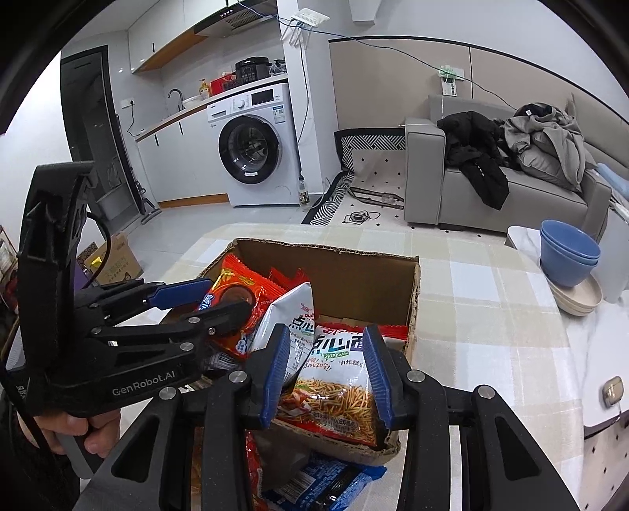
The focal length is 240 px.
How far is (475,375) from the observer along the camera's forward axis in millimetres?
227

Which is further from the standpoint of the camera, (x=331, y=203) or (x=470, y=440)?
(x=331, y=203)

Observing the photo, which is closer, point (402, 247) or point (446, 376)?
point (446, 376)

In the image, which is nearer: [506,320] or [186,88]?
[506,320]

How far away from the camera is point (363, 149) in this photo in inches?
73.27

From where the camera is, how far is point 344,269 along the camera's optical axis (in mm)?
262

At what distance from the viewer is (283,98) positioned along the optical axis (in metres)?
1.279

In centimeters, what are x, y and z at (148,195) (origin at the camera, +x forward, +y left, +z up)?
(232.9, 220.8, 96.3)

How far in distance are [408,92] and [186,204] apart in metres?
2.485

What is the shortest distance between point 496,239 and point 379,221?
782 mm

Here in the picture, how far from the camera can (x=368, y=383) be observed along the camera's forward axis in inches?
6.14

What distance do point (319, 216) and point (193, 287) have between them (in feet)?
5.049

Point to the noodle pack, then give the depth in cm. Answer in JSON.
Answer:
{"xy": [334, 389], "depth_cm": 16.0}

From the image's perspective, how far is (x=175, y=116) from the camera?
159.1 cm

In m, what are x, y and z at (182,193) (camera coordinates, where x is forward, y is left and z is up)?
(2.208, 1.545, 0.862)

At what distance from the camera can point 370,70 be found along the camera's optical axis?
1432 mm

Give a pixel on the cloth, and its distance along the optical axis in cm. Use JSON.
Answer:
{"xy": [490, 306], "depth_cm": 29.7}

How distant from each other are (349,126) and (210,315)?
214.8cm

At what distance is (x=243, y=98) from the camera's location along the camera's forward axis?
4.339 ft
